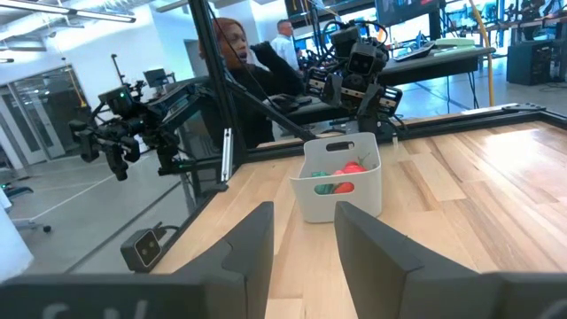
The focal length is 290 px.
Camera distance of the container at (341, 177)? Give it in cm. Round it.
Depth: 40cm.
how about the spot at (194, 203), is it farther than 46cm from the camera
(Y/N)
Y
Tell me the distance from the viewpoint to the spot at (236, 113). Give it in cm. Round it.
The depth is 80cm.
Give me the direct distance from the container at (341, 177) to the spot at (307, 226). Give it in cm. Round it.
I get 10cm.
